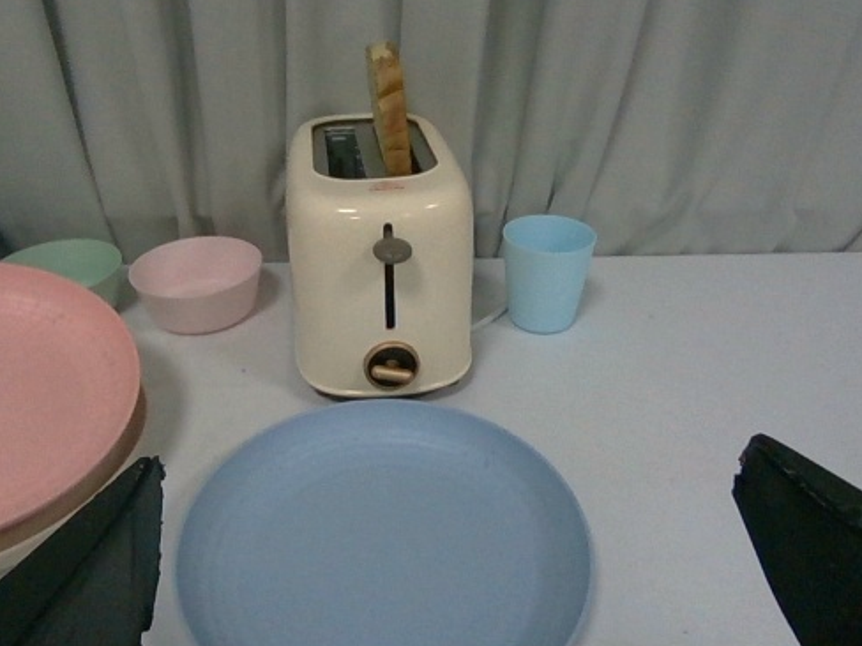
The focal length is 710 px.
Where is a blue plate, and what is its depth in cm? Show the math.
Pixel: (385, 558)
Edge pixels: (177, 559), (590, 559)
Size in pixels = 590 - 177 = 413 px
True size ≈ 22.0 cm
Distance from the camera = focal length * true size / size in pixels = 710 * 22.0 / 413 = 37.8 cm
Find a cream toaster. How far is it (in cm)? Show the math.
Pixel: (382, 242)
Edge pixels: (290, 255), (472, 255)
Size in pixels = 472 - 290 = 182 px
True size ≈ 12.4 cm
Distance from the camera = focal length * true size / size in pixels = 710 * 12.4 / 182 = 48.4 cm
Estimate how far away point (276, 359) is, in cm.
57.4
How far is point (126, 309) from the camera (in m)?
0.643
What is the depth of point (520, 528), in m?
0.406
